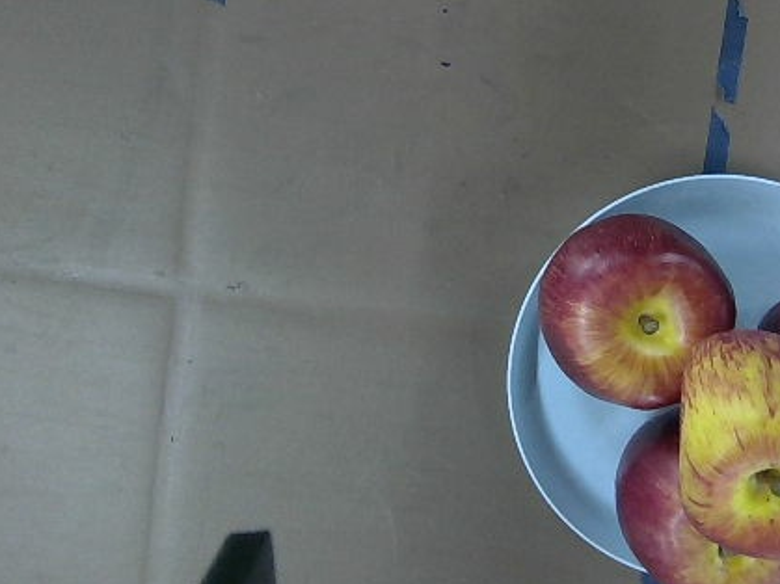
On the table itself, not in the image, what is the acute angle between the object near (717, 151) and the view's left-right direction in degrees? 83
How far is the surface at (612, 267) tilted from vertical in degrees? 59
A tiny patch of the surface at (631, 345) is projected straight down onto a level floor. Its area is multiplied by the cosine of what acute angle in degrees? 7
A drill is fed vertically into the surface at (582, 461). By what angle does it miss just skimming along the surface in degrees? 82
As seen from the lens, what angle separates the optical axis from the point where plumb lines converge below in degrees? 11
